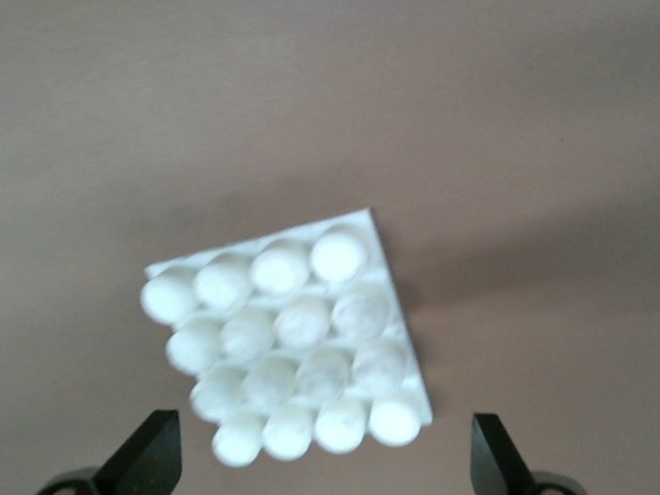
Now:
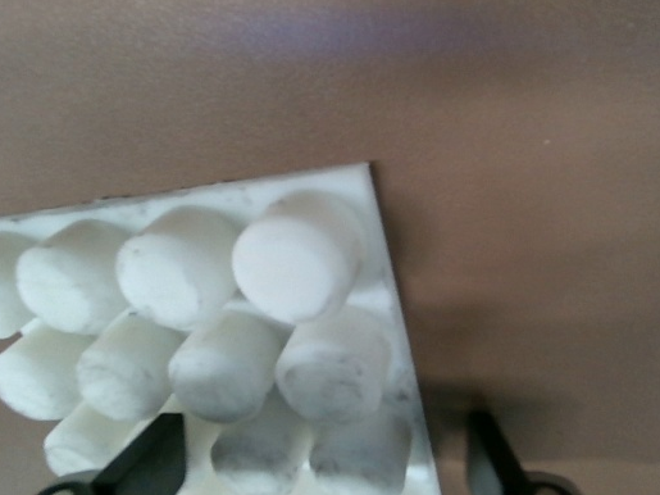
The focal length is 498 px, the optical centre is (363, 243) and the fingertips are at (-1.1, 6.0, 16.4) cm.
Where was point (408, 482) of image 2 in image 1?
[407, 388]
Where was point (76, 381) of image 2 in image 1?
[220, 341]
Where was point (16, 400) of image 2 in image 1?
[184, 359]
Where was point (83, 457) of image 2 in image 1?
[219, 395]
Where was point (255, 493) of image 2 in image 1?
[323, 396]
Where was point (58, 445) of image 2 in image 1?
[201, 391]
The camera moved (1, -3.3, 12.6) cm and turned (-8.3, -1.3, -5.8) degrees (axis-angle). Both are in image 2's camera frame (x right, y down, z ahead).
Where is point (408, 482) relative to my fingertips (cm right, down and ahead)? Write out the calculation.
Match in image 1: (407, 388)
Lens distortion: small
Corrected for the turn = (407, 388) rotated by (8.3, 1.3, 5.8) degrees = (406, 317)
Shift in y = 317 - 482 = -165 px
Pixels from centre = 317 - 243 = 74 px
Depth = (focal length * move down - pixels from centre * move ahead) / shift = (498 * (-3.3) - 74 * 12.6) / (-165) = (-1643.4 - 932.4) / (-165) = -2575.8 / (-165) = 15.6 cm
Right of the camera = (x - centre x) * depth / focal length = (408 - 363) * 15.6 / 498 = 1.4 cm
Down from the camera = (y - centre y) * depth / focal length = (482 - 243) * 15.6 / 498 = 7.5 cm
From the fingertips = (right, down, depth) - fingertips = (1.4, 7.5, 15.6) - (-1.1, 6.0, 16.4) = (2.5, 1.5, -0.8) cm
Would the fingertips close on that exact spot? maybe
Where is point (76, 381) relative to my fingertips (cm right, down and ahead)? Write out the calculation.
Match in image 1: (220, 341)
Lens distortion: small
Corrected for the turn = (220, 341) rotated by (8.3, 1.3, 5.8) degrees = (229, 253)
Shift in x = 229 - 76 = 153 px
Pixels from centre = 229 - 363 = -134 px
Depth = (focal length * move right - pixels from centre * move ahead) / shift = (498 * 1 - (-134) * 12.6) / 153 = (498 - (-1688.4)) / 153 = 2186.4 / 153 = 14.3 cm
Right of the camera = (x - centre x) * depth / focal length = (76 - 363) * 14.3 / 498 = -8.2 cm
Down from the camera = (y - centre y) * depth / focal length = (381 - 243) * 14.3 / 498 = 4.0 cm
From the fingertips = (right, down, depth) - fingertips = (-8.2, 4.0, 14.3) - (-1.1, 6.0, 16.4) = (-7.1, -2.0, -2.1) cm
Would the fingertips close on that exact spot? no
